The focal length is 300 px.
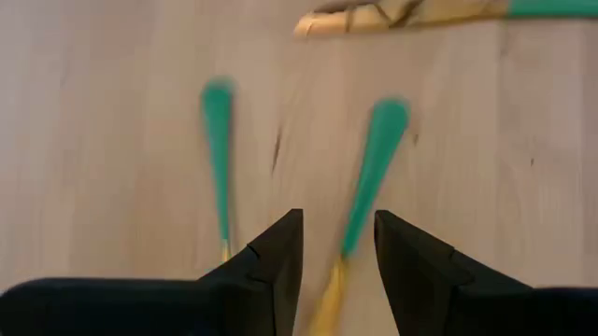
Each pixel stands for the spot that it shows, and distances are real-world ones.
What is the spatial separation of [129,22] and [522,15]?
10.59 inches

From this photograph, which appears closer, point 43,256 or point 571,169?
point 571,169

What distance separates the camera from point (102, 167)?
21.2 cm

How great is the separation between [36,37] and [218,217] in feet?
0.648

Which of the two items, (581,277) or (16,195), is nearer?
(581,277)

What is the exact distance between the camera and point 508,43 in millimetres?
190

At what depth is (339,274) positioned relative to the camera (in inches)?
7.44

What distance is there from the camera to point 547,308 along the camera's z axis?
0.037 meters

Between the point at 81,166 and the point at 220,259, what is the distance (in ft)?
0.398

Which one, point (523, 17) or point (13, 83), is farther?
point (13, 83)

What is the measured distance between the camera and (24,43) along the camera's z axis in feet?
0.746

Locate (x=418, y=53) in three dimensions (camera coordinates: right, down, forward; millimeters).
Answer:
(75, -76, 195)

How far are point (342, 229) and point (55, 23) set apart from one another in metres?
0.261

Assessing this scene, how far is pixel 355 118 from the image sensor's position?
0.196 m

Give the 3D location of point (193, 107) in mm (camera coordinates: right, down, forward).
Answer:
(-75, -44, 209)

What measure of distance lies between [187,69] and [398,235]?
19.0 cm

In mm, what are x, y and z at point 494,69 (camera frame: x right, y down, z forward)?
(122, -64, 190)

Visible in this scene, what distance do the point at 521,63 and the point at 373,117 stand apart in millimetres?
99

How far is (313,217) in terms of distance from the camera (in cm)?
19.4

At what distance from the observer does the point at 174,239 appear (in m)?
0.202

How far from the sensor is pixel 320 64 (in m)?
0.202
